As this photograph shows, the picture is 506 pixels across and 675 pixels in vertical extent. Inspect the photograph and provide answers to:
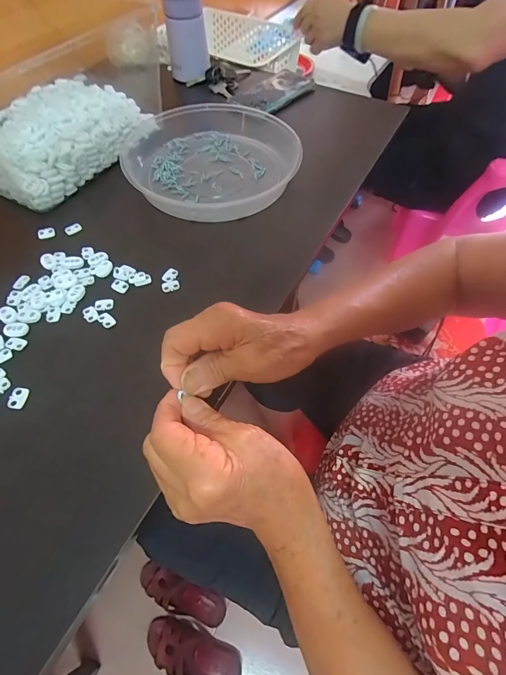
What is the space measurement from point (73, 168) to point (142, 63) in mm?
410

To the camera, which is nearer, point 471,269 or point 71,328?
point 471,269

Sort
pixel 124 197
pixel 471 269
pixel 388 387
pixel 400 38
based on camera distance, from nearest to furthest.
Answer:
pixel 471 269, pixel 388 387, pixel 124 197, pixel 400 38

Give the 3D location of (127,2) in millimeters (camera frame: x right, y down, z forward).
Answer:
(-241, -642, 641)

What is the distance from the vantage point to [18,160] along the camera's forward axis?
421 mm

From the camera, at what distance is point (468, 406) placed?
0.229 metres

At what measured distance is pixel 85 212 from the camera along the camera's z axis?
0.436 metres

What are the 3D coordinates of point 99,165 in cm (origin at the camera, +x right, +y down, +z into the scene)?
(-21.5, -24.1, 46.8)

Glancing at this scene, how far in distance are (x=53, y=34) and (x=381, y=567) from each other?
959 millimetres

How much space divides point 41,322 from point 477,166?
1069 mm

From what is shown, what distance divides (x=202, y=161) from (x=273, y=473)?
1.507 feet

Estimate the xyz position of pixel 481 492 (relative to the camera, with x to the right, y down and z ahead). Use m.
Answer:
(0.136, 0.092, 0.199)

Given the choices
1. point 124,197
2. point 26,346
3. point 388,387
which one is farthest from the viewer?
point 124,197

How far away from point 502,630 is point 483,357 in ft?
0.534

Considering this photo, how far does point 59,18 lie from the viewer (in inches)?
24.11

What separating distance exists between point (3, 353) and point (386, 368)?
514 mm

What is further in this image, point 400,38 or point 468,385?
point 400,38

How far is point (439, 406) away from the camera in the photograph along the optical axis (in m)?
0.250

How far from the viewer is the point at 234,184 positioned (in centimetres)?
46.4

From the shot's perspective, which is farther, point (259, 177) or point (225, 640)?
point (225, 640)

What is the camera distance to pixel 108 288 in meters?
0.365

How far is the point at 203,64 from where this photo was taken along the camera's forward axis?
623mm

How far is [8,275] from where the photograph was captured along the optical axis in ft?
1.428
